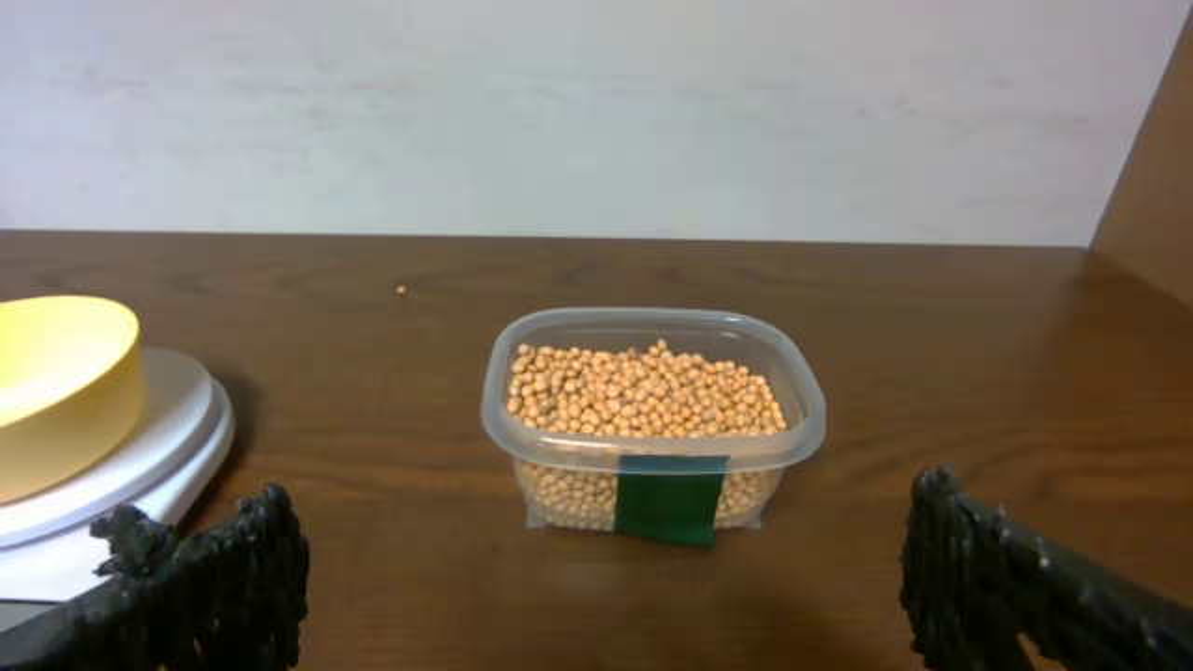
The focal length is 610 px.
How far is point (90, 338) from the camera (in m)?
0.317
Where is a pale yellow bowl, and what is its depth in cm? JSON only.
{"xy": [64, 435], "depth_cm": 25.1}
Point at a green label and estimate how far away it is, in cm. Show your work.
Position in the image: (664, 502)
Edge pixels: (617, 491), (716, 502)
Apparent size = √((716 - 617)² + (502 - 491)²) = 100 px
Physical size ≈ 4.4 cm
Depth = focal length · physical size / apparent size = 610 · 4.4 / 100 = 26.8 cm
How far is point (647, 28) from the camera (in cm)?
52.2
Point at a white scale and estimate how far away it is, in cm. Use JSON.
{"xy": [159, 466], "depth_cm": 28.1}
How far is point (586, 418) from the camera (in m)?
0.283
